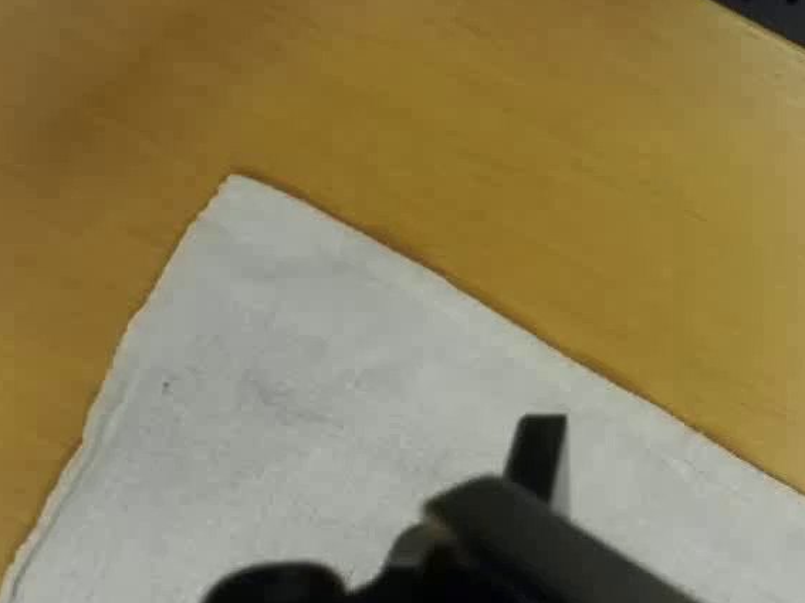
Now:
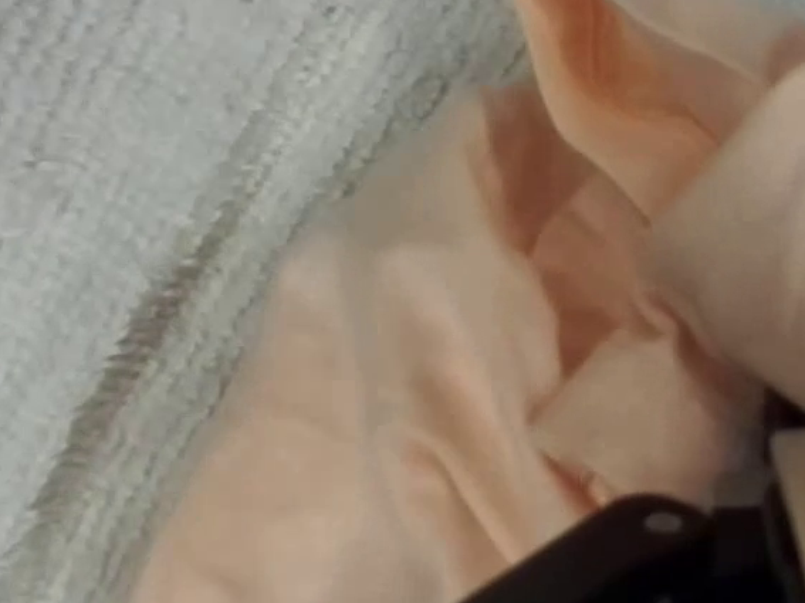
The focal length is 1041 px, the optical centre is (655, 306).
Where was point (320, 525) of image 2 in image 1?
out of view
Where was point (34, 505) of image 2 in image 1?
out of view
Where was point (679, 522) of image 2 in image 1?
on the gripper
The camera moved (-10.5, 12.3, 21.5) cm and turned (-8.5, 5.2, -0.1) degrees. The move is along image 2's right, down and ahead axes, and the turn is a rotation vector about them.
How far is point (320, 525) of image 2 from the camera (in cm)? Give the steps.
Same point in image 1: out of view, so can't triangulate
Depth by eye ≈ 18.4 cm
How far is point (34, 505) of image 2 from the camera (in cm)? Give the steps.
Same point in image 1: out of view, so can't triangulate
Depth by eye ≈ 20.7 cm
